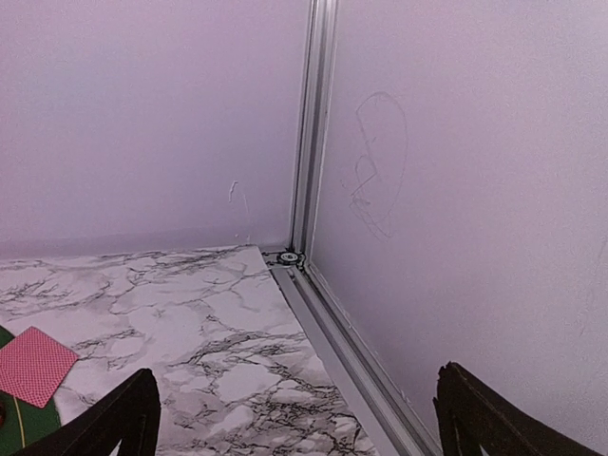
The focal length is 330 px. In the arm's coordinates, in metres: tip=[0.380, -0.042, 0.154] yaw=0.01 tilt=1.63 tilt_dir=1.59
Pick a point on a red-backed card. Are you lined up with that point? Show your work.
Red-backed card: pixel (36, 363)
Going straight down, the gripper lands: below the image
Offset right in the image ≈ -0.242 m
Offset up in the image ≈ 0.092 m
Image right, in the arm's axes = (cos(yaw), sin(yaw)) = (cos(0.01), sin(0.01)) = (1.000, 0.010)
Image up, in the arm's axes = (-sin(yaw), cos(yaw)) = (-0.010, 1.000)
Move = offset right × image right + offset up × image up = -0.242 × (1.000, 0.010) + 0.092 × (-0.010, 1.000) = (-0.243, 0.090) m
New position = tip + move = (0.380, -0.042) + (-0.243, 0.090) = (0.137, 0.048) m
Length of the move = √((-0.243)² + 0.090²) = 0.259 m
Lined up (within 0.02 m)? 0.259 ≥ 0.02, so no
